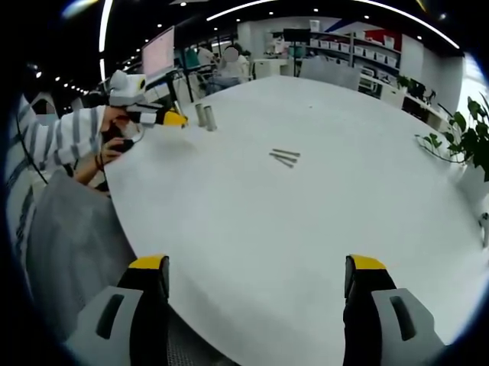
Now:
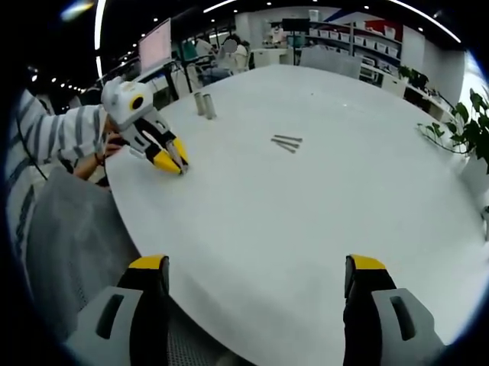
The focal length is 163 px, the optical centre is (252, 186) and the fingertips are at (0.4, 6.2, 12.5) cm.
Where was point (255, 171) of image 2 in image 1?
[253, 185]
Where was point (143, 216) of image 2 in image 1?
[141, 223]
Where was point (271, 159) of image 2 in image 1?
[269, 172]
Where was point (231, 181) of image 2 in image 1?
[230, 194]
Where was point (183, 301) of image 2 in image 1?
[181, 307]
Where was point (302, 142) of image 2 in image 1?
[300, 157]
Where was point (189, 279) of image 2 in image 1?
[189, 281]
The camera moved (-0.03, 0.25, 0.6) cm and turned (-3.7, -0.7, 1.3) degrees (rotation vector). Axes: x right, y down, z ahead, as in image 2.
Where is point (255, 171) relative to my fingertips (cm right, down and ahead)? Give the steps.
In image 1: (253, 185)
Lens distortion: small
With the camera's turn undone = (253, 185) rotated by (3.7, 0.7, -1.3) degrees = (255, 174)
Disparity in y = 174 - 171 = 3 px, too small to triangulate
Depth by eye ≈ 24.1 cm
Right of the camera = (x - centre x) * depth / focal length = (255 - 252) * 24.1 / 163 = 0.4 cm
Down from the camera = (y - centre y) * depth / focal length = (171 - 186) * 24.1 / 163 = -2.2 cm
From the fingertips = (right, down, depth) - fingertips = (0.4, -2.2, 24.1) - (0.4, 6.2, 12.5) = (0.0, -8.4, 11.6) cm
If I closed now, would that point be between the fingertips? no
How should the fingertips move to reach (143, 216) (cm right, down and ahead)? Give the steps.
In image 1: (141, 223)
Lens distortion: too large to triangulate
Depth by eye ≈ 20.9 cm
Right of the camera ≈ -17.0 cm
Down from the camera ≈ 4.7 cm
From the fingertips = (right, down, depth) - fingertips = (-17.0, 4.7, 20.9) - (0.4, 6.2, 12.5) = (-17.4, -1.5, 8.4) cm
If I closed now, would that point be between the fingertips? no
